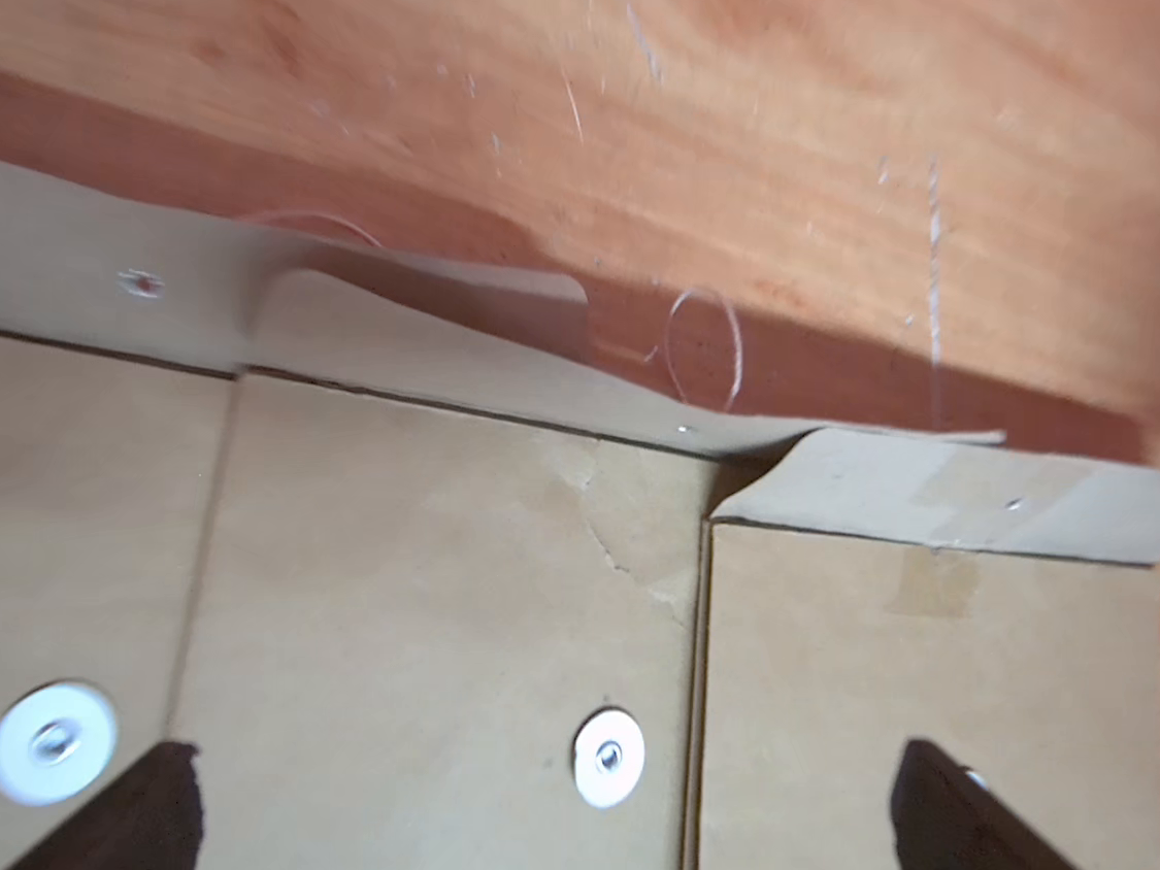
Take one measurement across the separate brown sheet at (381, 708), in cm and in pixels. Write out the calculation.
Real size ≈ 14.8 cm
Endpoints: (180, 693), (685, 732)
Apparent size = √((685 − 180)² + (732 − 693)²) = 507 px
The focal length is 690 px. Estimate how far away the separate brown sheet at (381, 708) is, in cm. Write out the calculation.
Depth = focal length × real size ÷ apparent size = 690 × 14.8 ÷ 507 = 20.1 cm
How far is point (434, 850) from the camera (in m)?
0.190
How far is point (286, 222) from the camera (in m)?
0.197
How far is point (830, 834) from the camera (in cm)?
23.6
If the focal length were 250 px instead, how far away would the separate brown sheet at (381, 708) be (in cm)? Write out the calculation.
Depth = focal length × real size ÷ apparent size = 250 × 14.8 ÷ 507 = 7.3 cm
